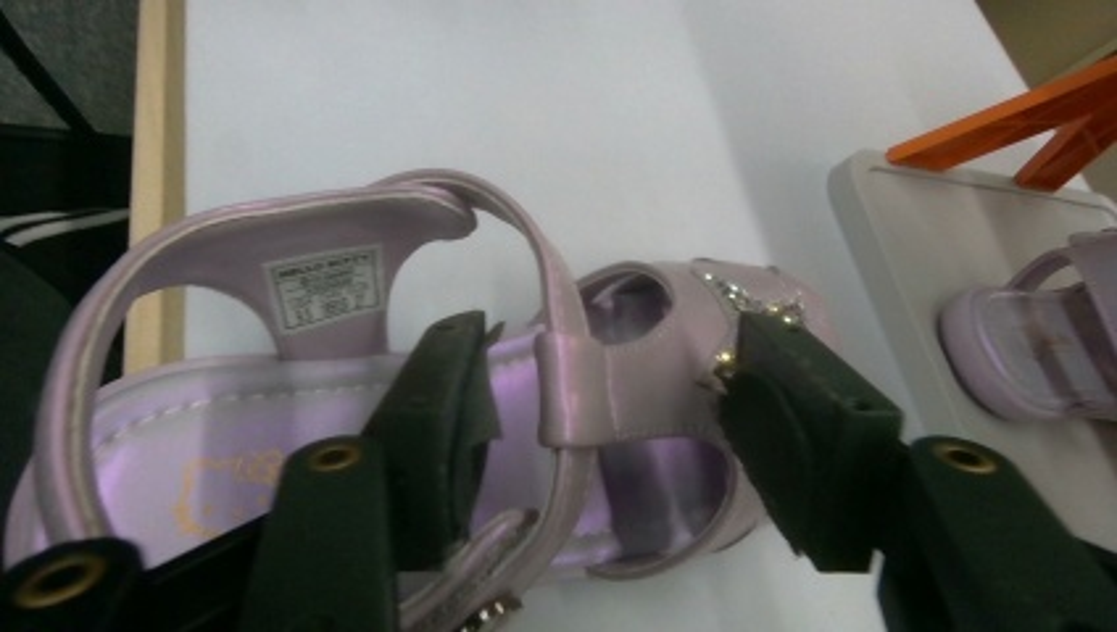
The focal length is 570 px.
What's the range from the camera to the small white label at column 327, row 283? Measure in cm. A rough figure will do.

10 centimetres.

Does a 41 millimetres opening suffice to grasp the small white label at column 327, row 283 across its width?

Yep.

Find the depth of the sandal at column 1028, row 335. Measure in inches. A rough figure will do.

8 inches.

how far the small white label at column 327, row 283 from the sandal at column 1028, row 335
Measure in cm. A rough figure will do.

24 centimetres.

